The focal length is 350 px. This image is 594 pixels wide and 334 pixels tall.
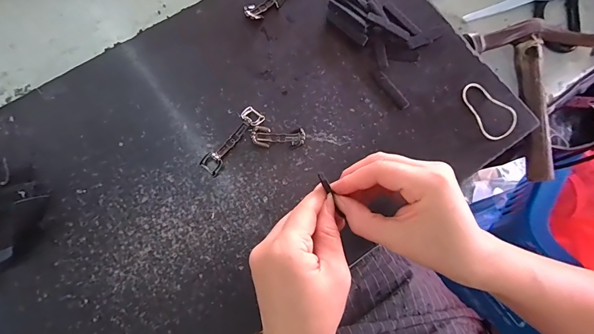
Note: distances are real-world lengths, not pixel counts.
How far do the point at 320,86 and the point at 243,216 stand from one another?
146 mm

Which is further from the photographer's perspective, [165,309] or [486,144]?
[486,144]

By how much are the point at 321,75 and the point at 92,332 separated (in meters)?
0.302

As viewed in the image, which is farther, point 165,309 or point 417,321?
point 417,321

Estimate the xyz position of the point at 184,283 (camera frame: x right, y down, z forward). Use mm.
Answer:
(-95, 98, 287)

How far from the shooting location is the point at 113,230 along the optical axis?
0.293 m

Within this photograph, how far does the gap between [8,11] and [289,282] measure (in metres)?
0.425

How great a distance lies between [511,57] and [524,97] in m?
0.050

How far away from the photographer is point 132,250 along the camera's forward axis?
0.951ft

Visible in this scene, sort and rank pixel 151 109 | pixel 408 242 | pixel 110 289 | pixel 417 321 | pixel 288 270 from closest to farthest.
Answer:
pixel 288 270, pixel 408 242, pixel 110 289, pixel 151 109, pixel 417 321

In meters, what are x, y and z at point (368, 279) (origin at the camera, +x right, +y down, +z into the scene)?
(0.083, 0.131, 0.407)

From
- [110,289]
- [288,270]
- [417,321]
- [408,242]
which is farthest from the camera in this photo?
[417,321]

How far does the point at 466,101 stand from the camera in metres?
0.348

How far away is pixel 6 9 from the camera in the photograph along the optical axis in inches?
14.52

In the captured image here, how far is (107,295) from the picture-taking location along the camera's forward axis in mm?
279

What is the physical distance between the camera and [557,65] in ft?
1.309

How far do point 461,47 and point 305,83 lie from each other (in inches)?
6.59

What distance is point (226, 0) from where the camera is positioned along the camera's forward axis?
355mm

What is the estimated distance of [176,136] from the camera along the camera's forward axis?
317 mm

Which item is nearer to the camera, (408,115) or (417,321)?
(408,115)

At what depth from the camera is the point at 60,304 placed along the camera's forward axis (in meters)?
0.273

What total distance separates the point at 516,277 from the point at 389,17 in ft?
0.869

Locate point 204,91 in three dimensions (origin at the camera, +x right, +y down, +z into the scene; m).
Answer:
(-0.090, -0.073, 0.331)
